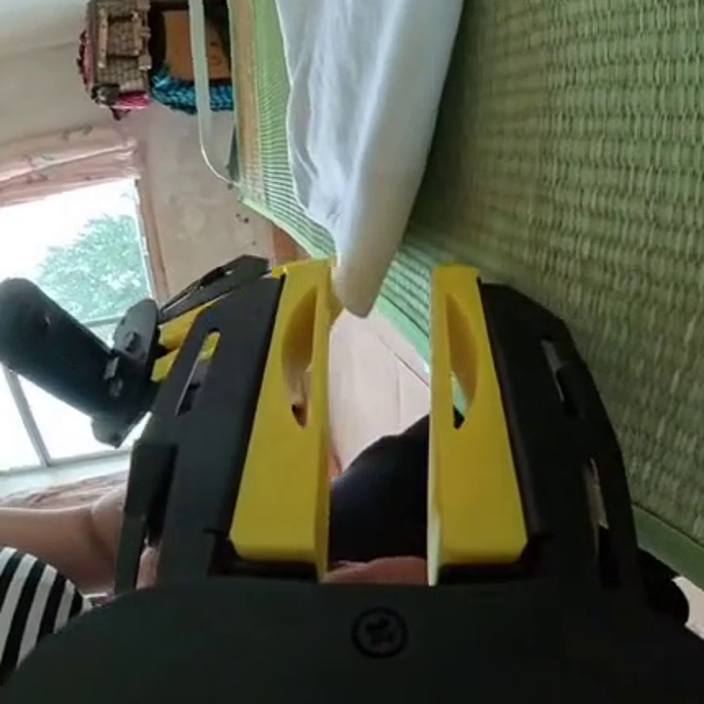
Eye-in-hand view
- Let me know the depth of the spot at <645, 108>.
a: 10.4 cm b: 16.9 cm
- a
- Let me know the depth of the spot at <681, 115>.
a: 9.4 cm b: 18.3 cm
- a
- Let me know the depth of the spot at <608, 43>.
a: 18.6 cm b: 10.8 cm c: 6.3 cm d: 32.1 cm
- b
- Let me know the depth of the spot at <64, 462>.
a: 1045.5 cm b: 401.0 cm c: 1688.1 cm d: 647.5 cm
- b
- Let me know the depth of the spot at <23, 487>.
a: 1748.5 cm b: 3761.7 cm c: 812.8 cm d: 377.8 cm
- d
